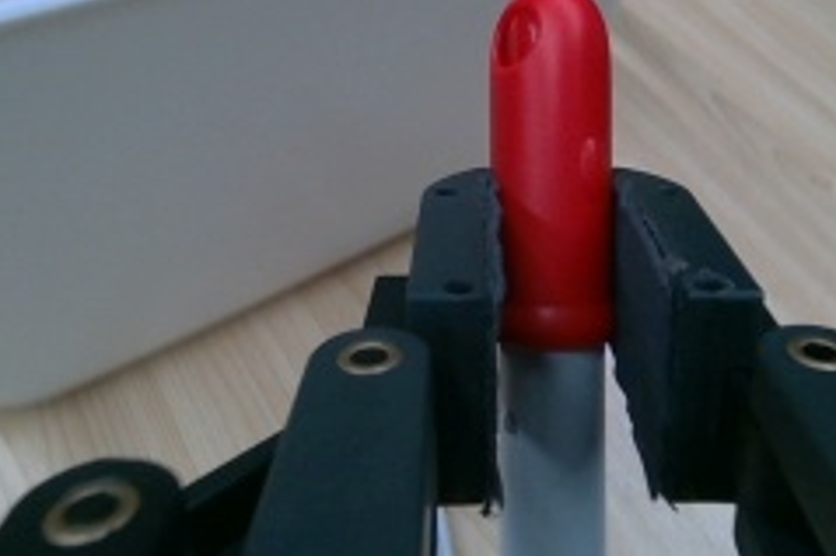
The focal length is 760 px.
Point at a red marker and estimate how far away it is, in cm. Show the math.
Position in the image: (547, 57)
Edge pixels: (491, 164), (610, 164)
Size in the image = 610 - 491 = 119 px
Physical size ~ 1.5 cm
Distance = focal length * physical size / size in the image = 760 * 1.5 / 119 = 9.6 cm
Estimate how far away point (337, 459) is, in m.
0.057
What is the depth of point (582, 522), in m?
0.096
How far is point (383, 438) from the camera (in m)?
0.059
